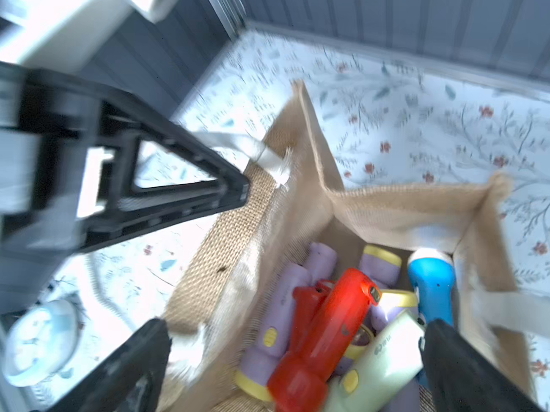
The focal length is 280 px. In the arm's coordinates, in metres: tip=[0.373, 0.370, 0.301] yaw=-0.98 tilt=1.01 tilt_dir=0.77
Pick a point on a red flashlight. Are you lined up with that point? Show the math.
Red flashlight: at (326, 332)
Spot straight below the gripper: (357, 345)
Error right in the image: about -0.020 m
Error up in the image: about 0.008 m
Image right, in the arm's axes = (cos(yaw), sin(yaw)) = (cos(-0.98), sin(-0.98)) = (0.557, -0.830)
Image up, in the arm's axes = (-sin(yaw), cos(yaw)) = (0.830, 0.557)
Move = error right * image right + error up * image up = -0.020 * (0.557, -0.830) + 0.008 * (0.830, 0.557) = (-0.005, 0.021) m
New position = tip + move = (0.373, 0.370) + (-0.005, 0.021) = (0.368, 0.391) m
Length of the move = sqrt((-0.005)^2 + 0.021^2) = 0.022 m
Lined up (within 0.02 m)? 0.022 >= 0.02, so no
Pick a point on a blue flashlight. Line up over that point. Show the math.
Blue flashlight: at (432, 285)
Spot straight below the gripper: (357, 345)
Error right in the image: about 0.074 m
Error up in the image: about 0.048 m
Image right, in the arm's axes = (cos(yaw), sin(yaw)) = (cos(-0.98), sin(-0.98)) = (0.557, -0.830)
Image up, in the arm's axes = (-sin(yaw), cos(yaw)) = (0.830, 0.557)
Move = error right * image right + error up * image up = 0.074 * (0.557, -0.830) + 0.048 * (0.830, 0.557) = (0.081, -0.035) m
New position = tip + move = (0.373, 0.370) + (0.081, -0.035) = (0.454, 0.335) m
Length of the move = sqrt(0.081^2 + (-0.035)^2) = 0.088 m
Lined up before moving (within 0.02 m)? 0.088 >= 0.02, so no
